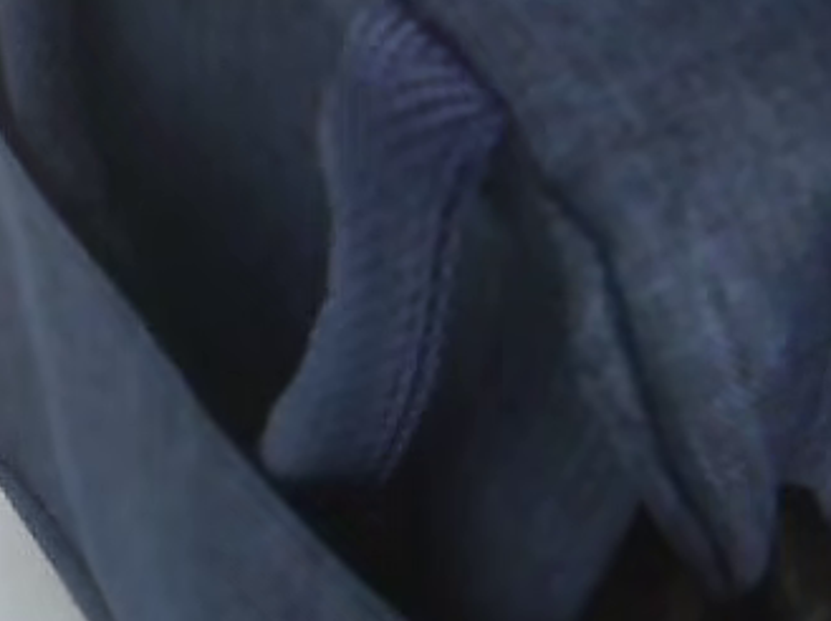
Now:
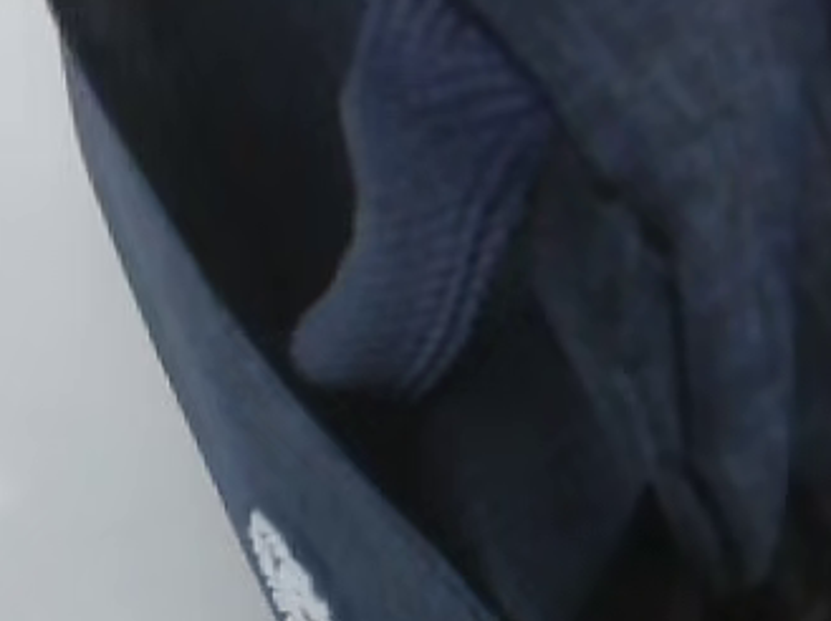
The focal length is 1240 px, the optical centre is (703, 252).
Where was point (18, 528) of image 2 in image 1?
out of view
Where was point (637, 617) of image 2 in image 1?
on the gripper
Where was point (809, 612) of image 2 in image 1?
on the gripper
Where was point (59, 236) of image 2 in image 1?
out of view
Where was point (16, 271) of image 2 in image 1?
out of view
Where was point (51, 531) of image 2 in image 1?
out of view
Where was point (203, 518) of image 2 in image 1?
out of view
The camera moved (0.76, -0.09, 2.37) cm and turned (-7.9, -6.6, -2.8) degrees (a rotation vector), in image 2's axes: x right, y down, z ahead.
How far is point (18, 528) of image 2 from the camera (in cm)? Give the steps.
Match in image 1: out of view, so can't triangulate
Estimated depth ~ 23.7 cm
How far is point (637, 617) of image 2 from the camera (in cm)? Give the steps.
Match in image 1: it moves with the camera, so can't triangulate
Estimated depth ~ 9.1 cm
